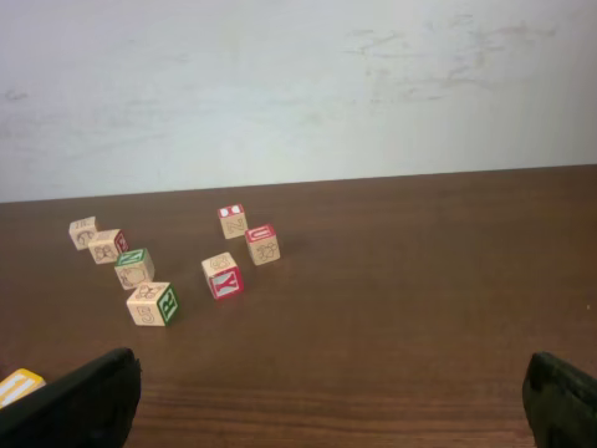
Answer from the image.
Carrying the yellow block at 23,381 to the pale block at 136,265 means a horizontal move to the right in the frame.
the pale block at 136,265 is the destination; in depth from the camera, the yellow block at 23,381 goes farther
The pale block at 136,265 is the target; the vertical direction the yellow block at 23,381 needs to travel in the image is up.
